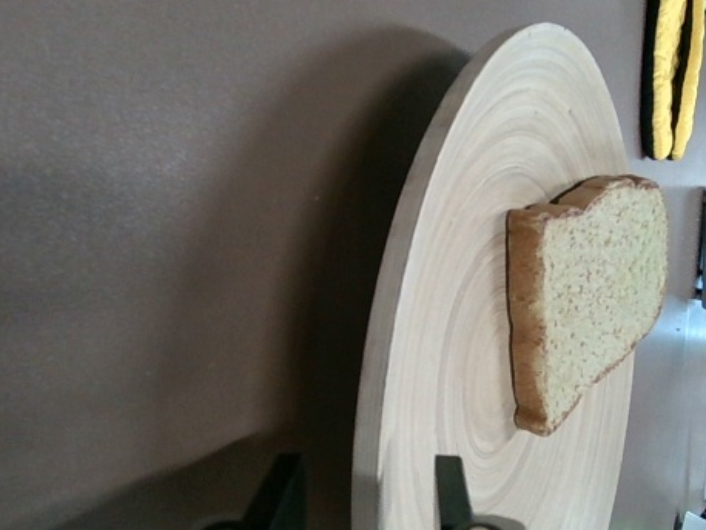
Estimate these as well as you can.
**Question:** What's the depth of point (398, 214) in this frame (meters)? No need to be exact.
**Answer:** 0.16 m

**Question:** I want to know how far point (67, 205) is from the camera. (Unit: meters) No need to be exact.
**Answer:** 0.13 m

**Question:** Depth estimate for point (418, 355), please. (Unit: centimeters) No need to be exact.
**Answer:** 21 cm

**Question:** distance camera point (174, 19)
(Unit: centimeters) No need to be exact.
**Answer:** 15 cm

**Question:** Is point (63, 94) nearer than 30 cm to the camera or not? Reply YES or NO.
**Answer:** YES

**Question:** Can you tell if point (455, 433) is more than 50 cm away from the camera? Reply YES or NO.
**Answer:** NO

